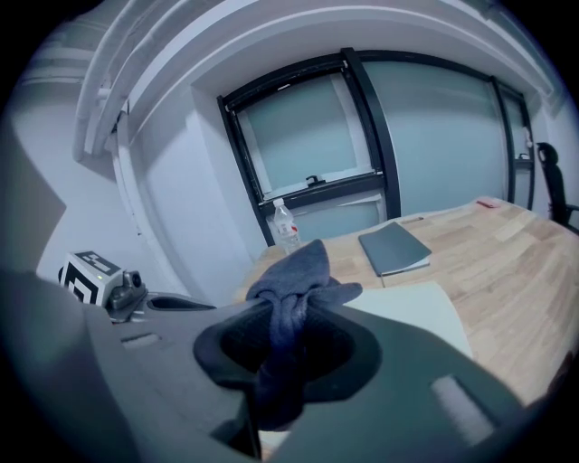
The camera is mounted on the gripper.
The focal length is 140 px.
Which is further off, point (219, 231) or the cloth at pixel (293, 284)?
Point (219, 231)
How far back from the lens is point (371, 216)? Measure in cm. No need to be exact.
89 cm
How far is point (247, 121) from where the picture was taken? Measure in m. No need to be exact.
0.81 m
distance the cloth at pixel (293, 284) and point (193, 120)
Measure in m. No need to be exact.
0.95 m
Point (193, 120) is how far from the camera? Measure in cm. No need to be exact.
54 cm
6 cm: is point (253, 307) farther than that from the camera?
Yes
